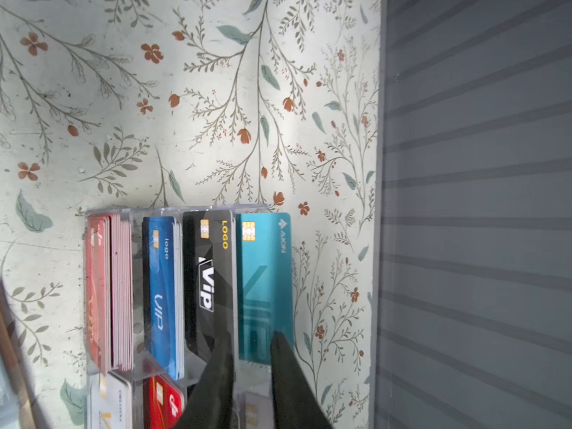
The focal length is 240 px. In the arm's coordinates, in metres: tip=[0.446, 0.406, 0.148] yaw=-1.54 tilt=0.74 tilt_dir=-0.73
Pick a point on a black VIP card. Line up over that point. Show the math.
Black VIP card: pixel (208, 227)
Going straight down, the gripper lands at: (189, 296)
Error right in the picture ≈ 0.005 m
Error up in the picture ≈ 0.042 m
Picture right, in the arm's axes = (cos(yaw), sin(yaw)) = (cos(-1.54), sin(-1.54)) = (0.031, -1.000)
Picture up, in the arm's axes = (-sin(yaw), cos(yaw)) = (1.000, 0.031)
Move = error right * picture right + error up * picture up = 0.005 * (0.031, -1.000) + 0.042 * (1.000, 0.031) = (0.042, -0.004) m
New position = tip + move = (0.446, 0.406) + (0.042, -0.004) = (0.488, 0.402) m
Distance to move = sqrt(0.042^2 + (-0.004)^2) = 0.042 m
Already lined up (within 0.02 m)? 0.042 >= 0.02, so no
